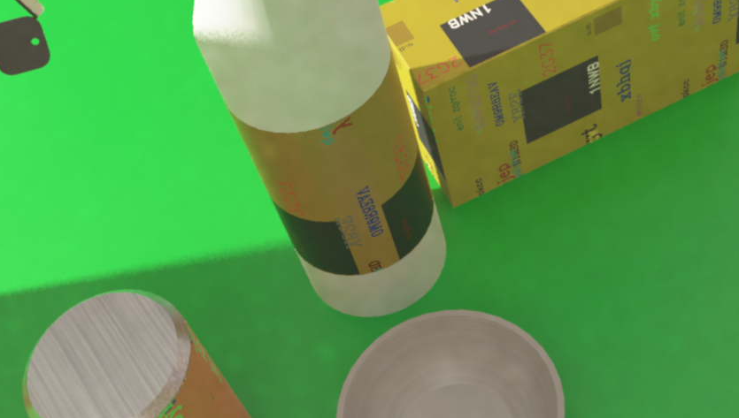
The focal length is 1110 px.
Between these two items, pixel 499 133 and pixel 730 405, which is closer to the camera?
pixel 730 405

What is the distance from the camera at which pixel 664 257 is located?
55.8cm

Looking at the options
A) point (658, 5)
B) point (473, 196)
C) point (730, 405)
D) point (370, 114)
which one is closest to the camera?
point (370, 114)

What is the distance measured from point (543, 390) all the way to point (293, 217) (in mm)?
140

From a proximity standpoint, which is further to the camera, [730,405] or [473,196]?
[473,196]

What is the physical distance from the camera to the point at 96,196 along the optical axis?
66.7 centimetres

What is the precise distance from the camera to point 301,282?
597 millimetres

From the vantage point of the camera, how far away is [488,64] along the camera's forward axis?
0.534 metres

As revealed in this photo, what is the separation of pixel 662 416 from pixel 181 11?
0.425 meters

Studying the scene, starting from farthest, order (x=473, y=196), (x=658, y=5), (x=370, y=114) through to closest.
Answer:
1. (x=473, y=196)
2. (x=658, y=5)
3. (x=370, y=114)

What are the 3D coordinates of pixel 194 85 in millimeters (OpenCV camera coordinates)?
(-112, -79, 706)

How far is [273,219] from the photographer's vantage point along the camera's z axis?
62.7 centimetres

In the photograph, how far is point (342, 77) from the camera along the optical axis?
442 millimetres

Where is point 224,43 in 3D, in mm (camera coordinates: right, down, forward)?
(-56, -64, 430)

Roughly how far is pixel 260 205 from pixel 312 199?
14.5cm

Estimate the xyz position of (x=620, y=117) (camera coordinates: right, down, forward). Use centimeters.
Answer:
(13.7, -5.0, 60.5)

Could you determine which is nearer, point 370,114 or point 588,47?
point 370,114

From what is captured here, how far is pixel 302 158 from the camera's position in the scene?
1.546ft

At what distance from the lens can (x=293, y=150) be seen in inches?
18.40

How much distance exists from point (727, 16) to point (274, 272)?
276 mm

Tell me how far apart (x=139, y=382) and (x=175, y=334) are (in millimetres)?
25

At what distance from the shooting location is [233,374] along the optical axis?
0.572 meters

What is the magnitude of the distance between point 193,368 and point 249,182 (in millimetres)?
206
